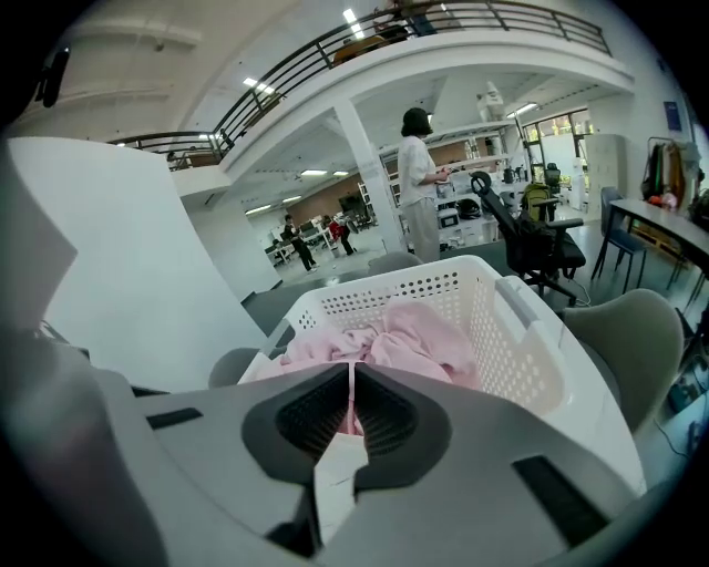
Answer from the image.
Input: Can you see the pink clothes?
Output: Yep.
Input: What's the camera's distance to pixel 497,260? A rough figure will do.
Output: Its depth is about 1657 mm.
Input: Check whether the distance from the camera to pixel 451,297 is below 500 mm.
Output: Yep.
